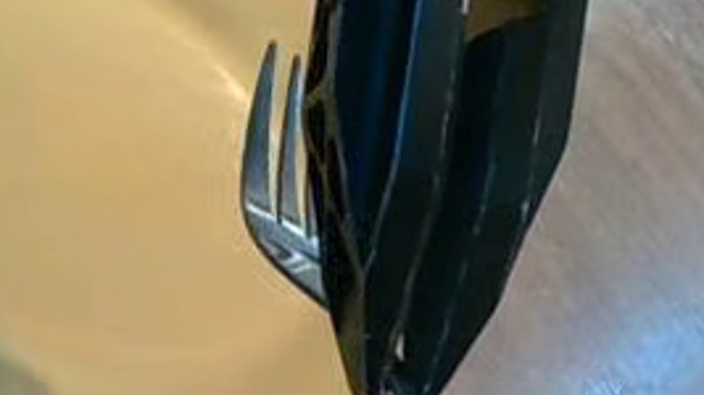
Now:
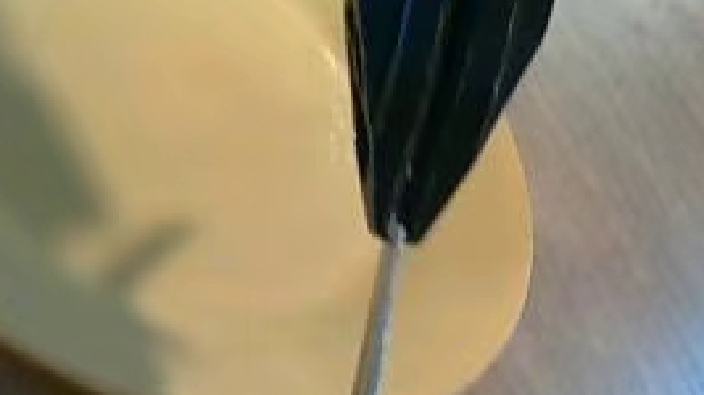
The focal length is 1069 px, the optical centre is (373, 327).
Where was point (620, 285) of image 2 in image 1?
[548, 312]
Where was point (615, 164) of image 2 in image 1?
hidden
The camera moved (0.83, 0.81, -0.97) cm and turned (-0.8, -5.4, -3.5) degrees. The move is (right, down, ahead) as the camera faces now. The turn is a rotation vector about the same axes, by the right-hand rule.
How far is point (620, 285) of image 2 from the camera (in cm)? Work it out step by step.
Match in image 1: (548, 312)
Lens distortion: small
With the camera's turn undone = (548, 312) rotated by (0.8, 5.4, 3.5) degrees = (654, 311)
Disparity in x = 654 - 620 = 34 px
Pixels from centre = 654 - 373 = 281 px
Depth = (focal length * move right - pixels from centre * move ahead) / disparity = (1069 * 0.83 - 281 * (-0.97)) / 34 = (887.27 - (-272.57)) / 34 = 1159.84 / 34 = 34.1 cm
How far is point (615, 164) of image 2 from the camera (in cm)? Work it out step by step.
Match in image 1: hidden, so can't triangulate
Estimated depth: about 38.5 cm
